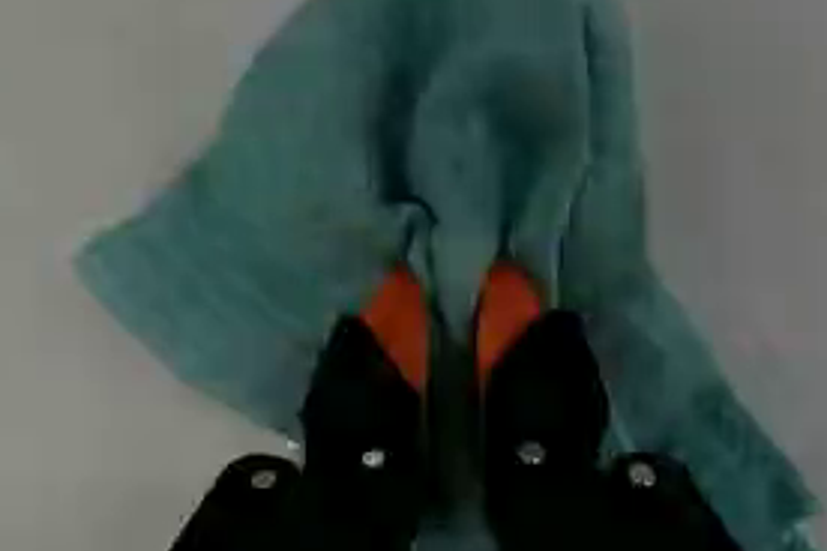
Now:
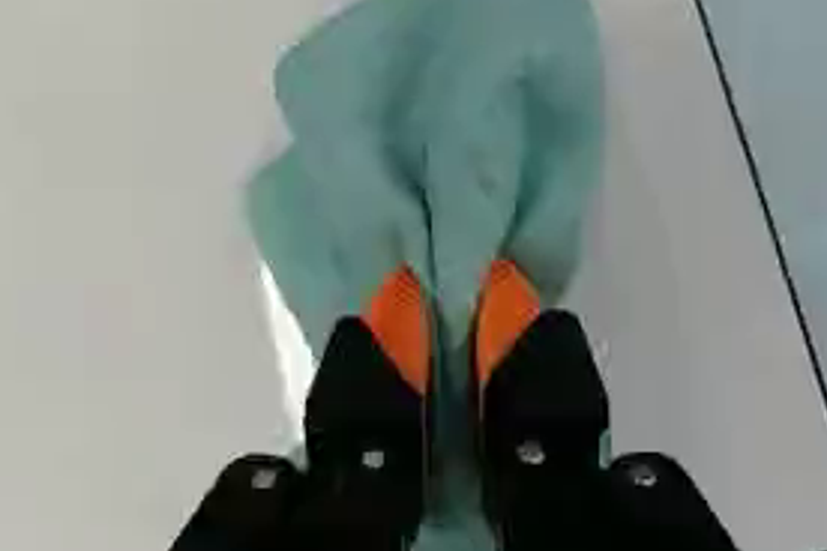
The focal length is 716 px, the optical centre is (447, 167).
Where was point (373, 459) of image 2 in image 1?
on the gripper
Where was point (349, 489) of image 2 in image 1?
on the gripper
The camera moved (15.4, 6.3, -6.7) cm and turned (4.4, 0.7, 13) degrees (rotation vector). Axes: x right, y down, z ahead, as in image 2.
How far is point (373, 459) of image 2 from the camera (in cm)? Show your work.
Match in image 1: it moves with the camera, so can't triangulate
Estimated depth ~ 12.4 cm
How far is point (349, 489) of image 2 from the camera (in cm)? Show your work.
Match in image 1: it moves with the camera, so can't triangulate
Estimated depth ~ 12.0 cm
